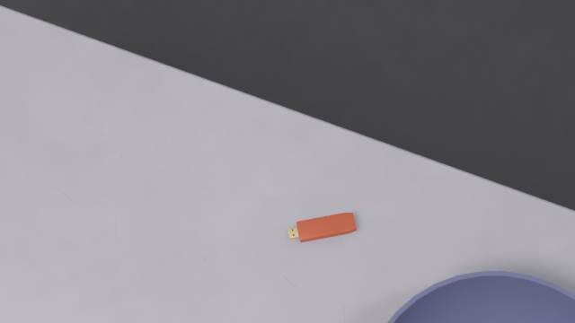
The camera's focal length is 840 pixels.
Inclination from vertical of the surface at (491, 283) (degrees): 18°
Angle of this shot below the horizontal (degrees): 69°
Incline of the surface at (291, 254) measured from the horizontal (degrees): 0°
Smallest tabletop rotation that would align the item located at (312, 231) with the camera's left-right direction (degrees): 11°
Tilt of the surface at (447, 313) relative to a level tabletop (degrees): 54°
